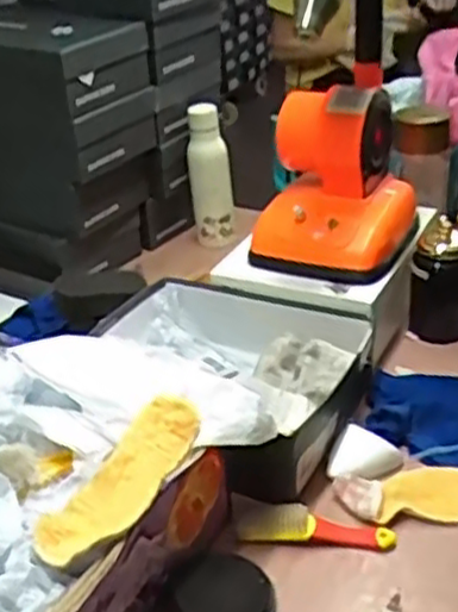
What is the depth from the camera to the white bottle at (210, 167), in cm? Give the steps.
Opposite edges: (200, 103), (218, 247)
True size across the view ≈ 23.6 cm
Size in the image = √((218 − 200)² + (247 − 103)²) = 145 px
Focal length ≈ 840 px
Depth = focal length × true size / size in the image = 840 × 23.6 / 145 = 136.7 cm
